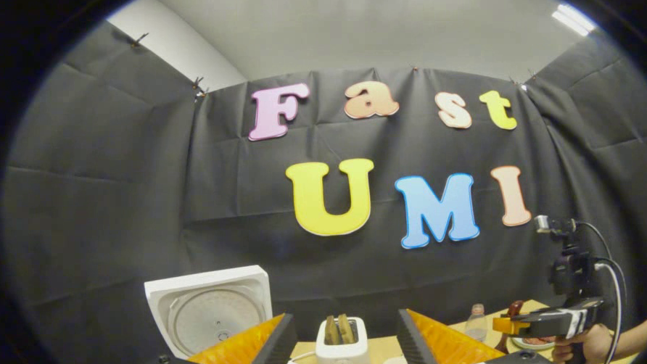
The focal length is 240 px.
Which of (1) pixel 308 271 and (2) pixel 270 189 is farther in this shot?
(2) pixel 270 189

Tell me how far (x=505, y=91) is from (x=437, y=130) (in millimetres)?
686

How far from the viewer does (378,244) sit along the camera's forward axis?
0.84m

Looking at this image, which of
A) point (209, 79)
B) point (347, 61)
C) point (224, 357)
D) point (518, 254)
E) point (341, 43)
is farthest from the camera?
point (347, 61)

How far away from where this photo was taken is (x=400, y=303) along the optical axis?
0.77 meters

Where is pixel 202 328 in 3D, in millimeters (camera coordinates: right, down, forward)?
(-248, 305, 317)

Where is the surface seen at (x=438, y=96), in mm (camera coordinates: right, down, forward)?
(561, -515, 1000)

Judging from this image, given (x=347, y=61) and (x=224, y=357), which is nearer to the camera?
(x=224, y=357)

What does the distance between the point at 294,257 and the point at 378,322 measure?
18.42 inches

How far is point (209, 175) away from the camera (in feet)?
3.24

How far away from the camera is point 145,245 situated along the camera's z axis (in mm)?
674

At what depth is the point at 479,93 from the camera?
3.251 feet

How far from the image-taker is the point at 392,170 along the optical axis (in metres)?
0.92

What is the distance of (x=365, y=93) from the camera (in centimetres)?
104.7

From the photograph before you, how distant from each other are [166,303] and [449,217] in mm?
962

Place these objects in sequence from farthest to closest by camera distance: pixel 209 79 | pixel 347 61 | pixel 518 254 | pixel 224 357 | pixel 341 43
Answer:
pixel 347 61 > pixel 341 43 > pixel 209 79 > pixel 518 254 > pixel 224 357

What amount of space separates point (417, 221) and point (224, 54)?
8.818ft

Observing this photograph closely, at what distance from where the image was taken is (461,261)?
0.77 meters

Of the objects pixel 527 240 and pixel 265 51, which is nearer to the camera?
pixel 527 240

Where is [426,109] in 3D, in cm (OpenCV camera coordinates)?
(47.7, -40.9, 98.1)

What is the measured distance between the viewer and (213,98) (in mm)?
1123

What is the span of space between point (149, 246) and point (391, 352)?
1004mm

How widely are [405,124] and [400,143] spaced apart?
0.386 feet
